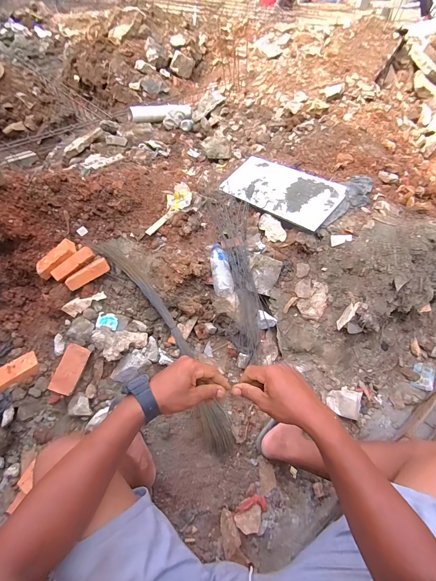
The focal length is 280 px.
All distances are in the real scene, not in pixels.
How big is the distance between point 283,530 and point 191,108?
237.5 centimetres

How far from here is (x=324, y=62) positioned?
69.63 inches

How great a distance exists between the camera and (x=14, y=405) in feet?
3.170

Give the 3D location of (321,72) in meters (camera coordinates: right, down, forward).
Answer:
(0.637, -1.347, 1.738)

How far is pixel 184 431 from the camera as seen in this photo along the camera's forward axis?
0.884 m

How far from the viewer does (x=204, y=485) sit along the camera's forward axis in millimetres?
835

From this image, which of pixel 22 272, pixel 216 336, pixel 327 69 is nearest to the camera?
pixel 216 336

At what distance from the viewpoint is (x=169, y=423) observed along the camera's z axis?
0.884 m

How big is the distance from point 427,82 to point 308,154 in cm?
125.6

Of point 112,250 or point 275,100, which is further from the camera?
point 275,100

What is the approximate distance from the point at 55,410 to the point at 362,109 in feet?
6.505

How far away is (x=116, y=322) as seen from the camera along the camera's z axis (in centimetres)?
101.4

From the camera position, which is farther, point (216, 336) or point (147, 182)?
point (147, 182)

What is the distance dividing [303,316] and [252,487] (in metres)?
0.559

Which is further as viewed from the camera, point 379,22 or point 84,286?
point 379,22

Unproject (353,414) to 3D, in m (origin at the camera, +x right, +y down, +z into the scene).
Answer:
(0.442, 0.402, 0.916)

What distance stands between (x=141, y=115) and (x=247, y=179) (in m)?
1.238

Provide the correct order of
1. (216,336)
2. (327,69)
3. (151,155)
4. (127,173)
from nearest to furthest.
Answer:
(216,336) → (127,173) → (151,155) → (327,69)

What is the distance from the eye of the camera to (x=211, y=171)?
1500 mm

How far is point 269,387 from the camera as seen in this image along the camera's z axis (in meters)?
0.430

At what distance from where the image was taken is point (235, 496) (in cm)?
82.0

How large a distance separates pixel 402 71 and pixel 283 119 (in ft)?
3.463

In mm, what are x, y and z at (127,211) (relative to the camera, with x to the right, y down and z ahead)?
(-376, -326, 1165)
